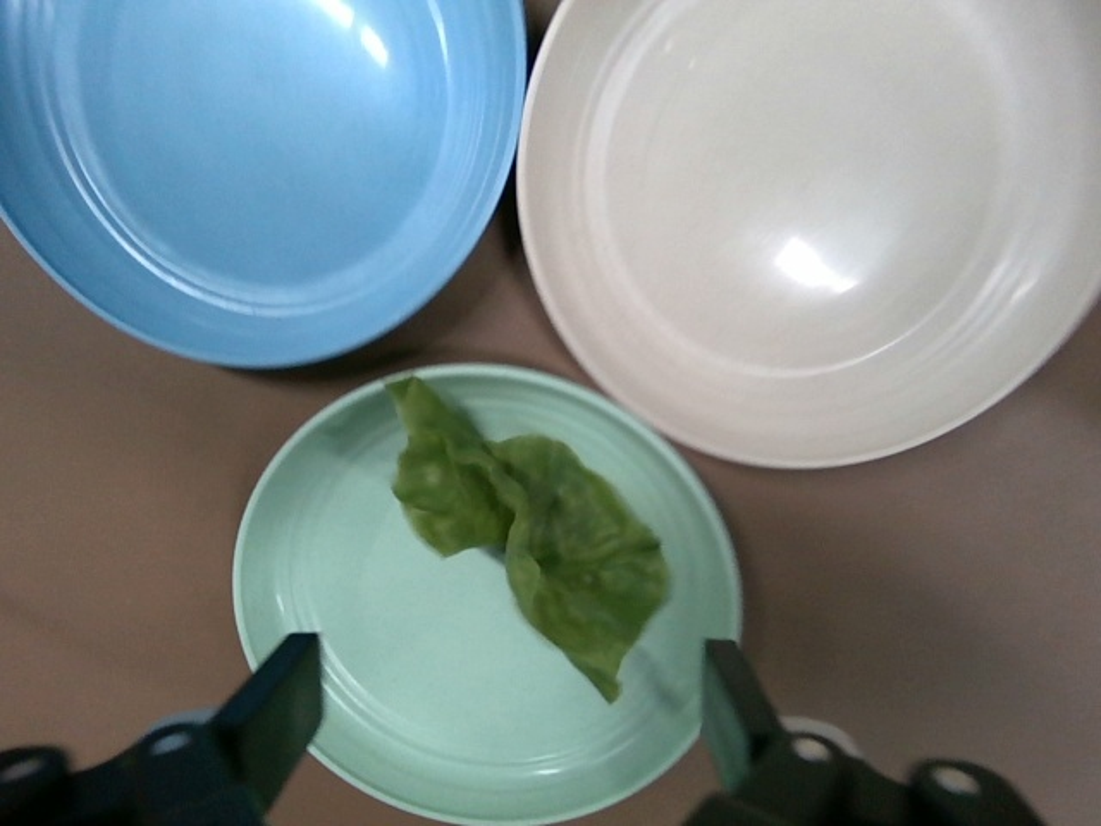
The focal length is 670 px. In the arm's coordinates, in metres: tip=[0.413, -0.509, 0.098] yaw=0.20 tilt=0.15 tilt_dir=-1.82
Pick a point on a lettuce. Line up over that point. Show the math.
Lettuce: pixel (587, 572)
Where the gripper would land: (539, 553)
Gap right in the picture ≈ 0.016 m
Gap up in the picture ≈ -0.007 m
Picture right, in the arm's axes = (cos(yaw), sin(yaw)) = (cos(0.20), sin(0.20)) = (0.980, 0.199)
Picture up, in the arm's axes = (-sin(yaw), cos(yaw)) = (-0.199, 0.980)
Move = gap right × picture right + gap up × picture up = 0.016 × (0.980, 0.199) + (-0.007) × (-0.199, 0.980) = (0.017, -0.004) m
Target = tip + move = (0.413, -0.509) + (0.017, -0.004) = (0.430, -0.513) m
Distance to move = √(0.017² + (-0.004)²) = 0.017 m
Lined up before moving (within 0.02 m)? 0.017 < 0.02, so yes
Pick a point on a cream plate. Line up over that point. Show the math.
Cream plate: pixel (812, 219)
Where the gripper would land: (539, 553)
Gap right in the picture ≈ 0.091 m
Gap up in the picture ≈ 0.111 m
Picture right, in the arm's axes = (cos(yaw), sin(yaw)) = (cos(0.20), sin(0.20)) = (0.980, 0.199)
Picture up, in the arm's axes = (-sin(yaw), cos(yaw)) = (-0.199, 0.980)
Move = gap right × picture right + gap up × picture up = 0.091 × (0.980, 0.199) + 0.111 × (-0.199, 0.980) = (0.067, 0.127) m
Target = tip + move = (0.413, -0.509) + (0.067, 0.127) = (0.480, -0.382) m
Distance to move = √(0.067² + 0.127²) = 0.144 m
Lined up before moving (within 0.02 m)? 0.144 ≥ 0.02, so no
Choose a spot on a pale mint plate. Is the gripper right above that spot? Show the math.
Pale mint plate: pixel (460, 718)
Where the gripper would land: (539, 553)
Gap right in the picture ≈ -0.037 m
Gap up in the picture ≈ -0.082 m
Picture right, in the arm's axes = (cos(yaw), sin(yaw)) = (cos(0.20), sin(0.20)) = (0.980, 0.199)
Picture up, in the arm's axes = (-sin(yaw), cos(yaw)) = (-0.199, 0.980)
Move = gap right × picture right + gap up × picture up = -0.037 × (0.980, 0.199) + (-0.082) × (-0.199, 0.980) = (-0.020, -0.088) m
Target = tip + move = (0.413, -0.509) + (-0.020, -0.088) = (0.393, -0.597) m
Distance to move = √((-0.020)² + (-0.088)²) = 0.090 m
Lined up (within 0.02 m)? 0.090 ≥ 0.02, so no
